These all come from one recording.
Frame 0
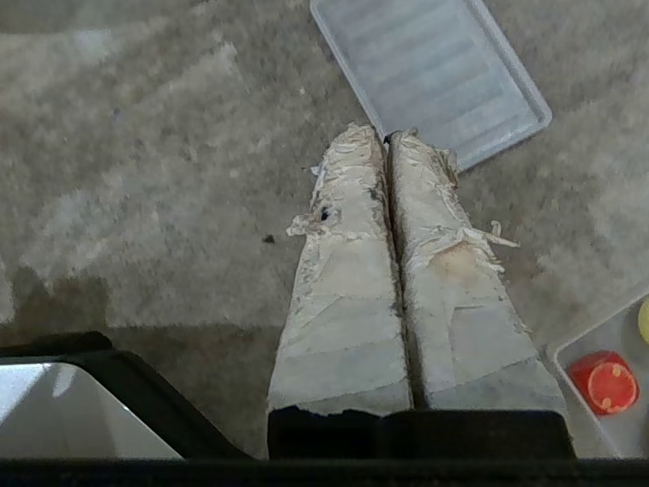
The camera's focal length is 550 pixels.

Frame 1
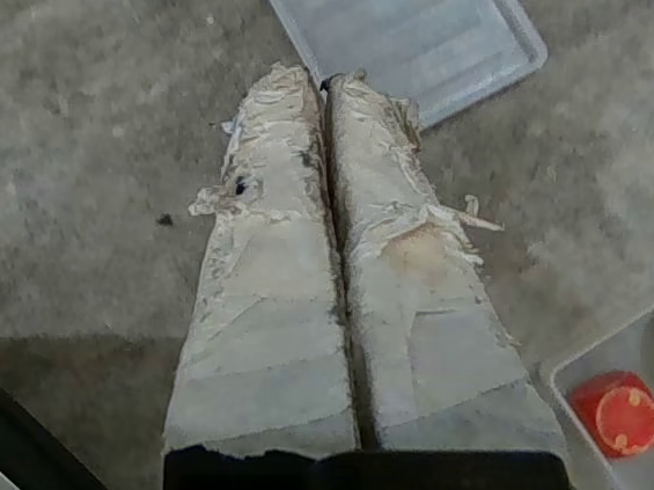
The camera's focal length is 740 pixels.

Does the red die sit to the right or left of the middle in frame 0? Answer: right
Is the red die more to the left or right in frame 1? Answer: right
